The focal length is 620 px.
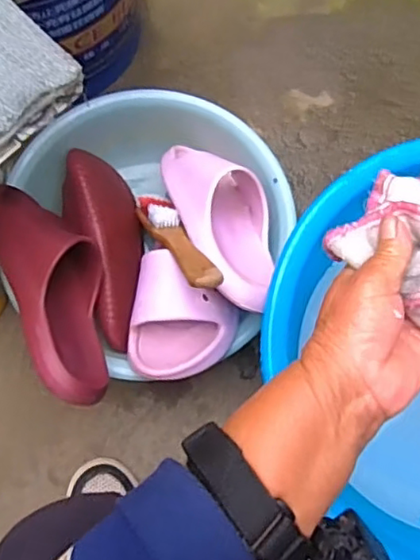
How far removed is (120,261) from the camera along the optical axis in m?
0.704

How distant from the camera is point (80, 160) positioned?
714 millimetres

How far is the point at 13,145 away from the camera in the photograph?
0.446m

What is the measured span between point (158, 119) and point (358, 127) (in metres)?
0.279

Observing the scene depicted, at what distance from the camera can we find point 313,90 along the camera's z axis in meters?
0.838

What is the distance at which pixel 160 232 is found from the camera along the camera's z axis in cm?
66.4

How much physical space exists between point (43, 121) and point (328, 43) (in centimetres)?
54.2

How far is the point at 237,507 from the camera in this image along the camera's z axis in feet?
0.947

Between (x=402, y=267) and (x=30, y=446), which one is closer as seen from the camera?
(x=402, y=267)

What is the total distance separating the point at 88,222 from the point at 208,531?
1.517 ft

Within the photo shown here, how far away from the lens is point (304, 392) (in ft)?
1.008

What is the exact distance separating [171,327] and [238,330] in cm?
7.2

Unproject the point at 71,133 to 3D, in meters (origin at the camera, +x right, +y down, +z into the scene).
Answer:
(-0.159, -0.171, 0.705)

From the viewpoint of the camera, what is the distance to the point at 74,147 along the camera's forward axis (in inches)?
28.20

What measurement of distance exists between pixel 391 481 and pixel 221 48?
2.004 feet

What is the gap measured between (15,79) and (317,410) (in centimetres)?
31.7

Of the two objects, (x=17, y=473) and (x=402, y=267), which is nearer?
(x=402, y=267)

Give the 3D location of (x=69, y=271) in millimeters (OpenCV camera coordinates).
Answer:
(-146, -12, 649)

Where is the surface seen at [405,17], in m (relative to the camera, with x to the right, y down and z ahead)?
(0.280, -0.378, 0.847)

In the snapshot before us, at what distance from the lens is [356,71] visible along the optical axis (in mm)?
840
